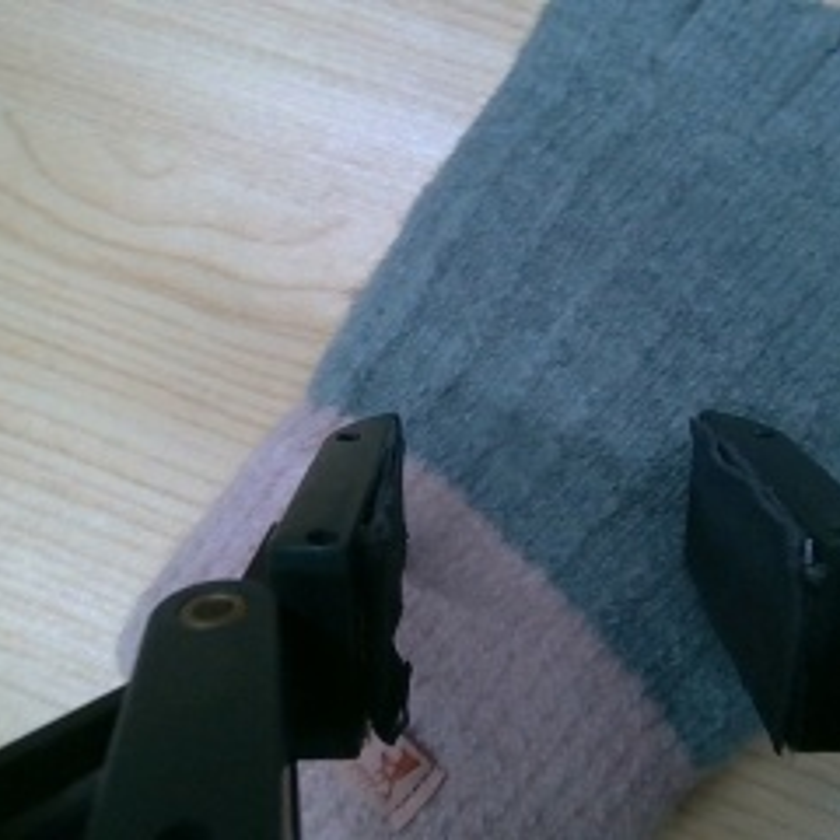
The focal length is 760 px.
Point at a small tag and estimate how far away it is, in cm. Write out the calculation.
Pixel: (397, 771)
Opposite edges: (369, 795), (426, 749)
Size in the image = sqrt((426 - 369)^2 + (795 - 749)^2) = 73 px
Real size ≈ 1.0 cm
Distance = focal length * real size / size in the image = 760 * 1.0 / 73 = 10.4 cm
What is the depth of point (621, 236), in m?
0.122
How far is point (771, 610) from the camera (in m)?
0.074
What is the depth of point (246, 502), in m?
0.110
